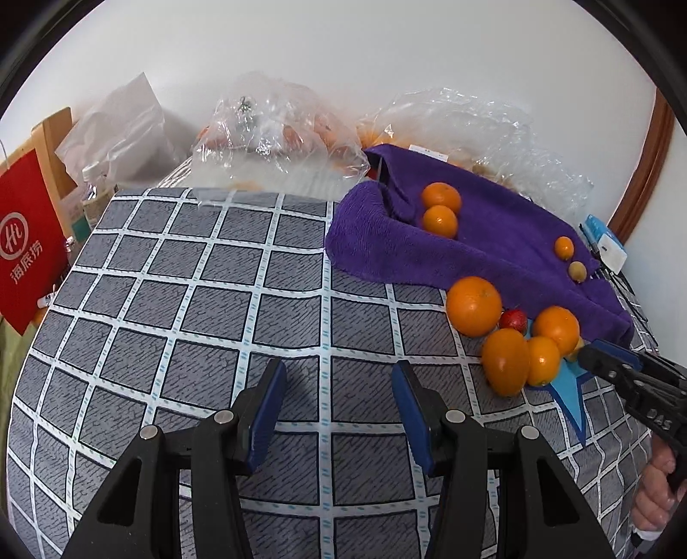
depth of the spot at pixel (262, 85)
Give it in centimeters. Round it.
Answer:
25
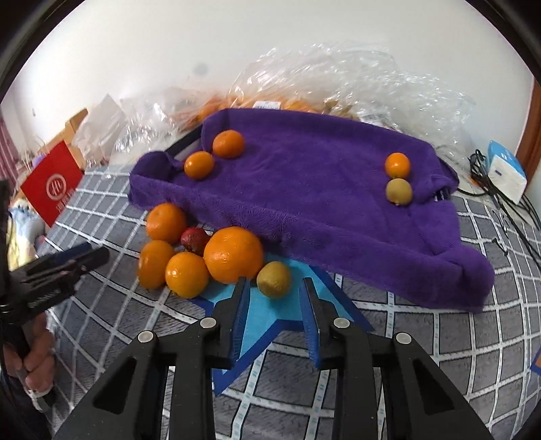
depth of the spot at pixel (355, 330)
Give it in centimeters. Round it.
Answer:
7
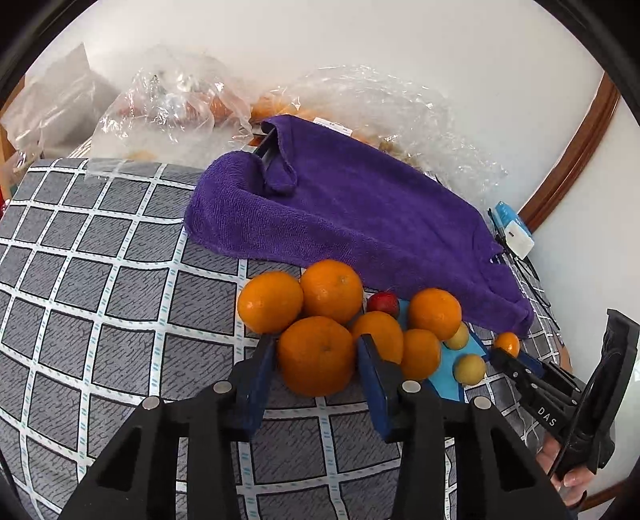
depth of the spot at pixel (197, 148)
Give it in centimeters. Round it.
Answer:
19
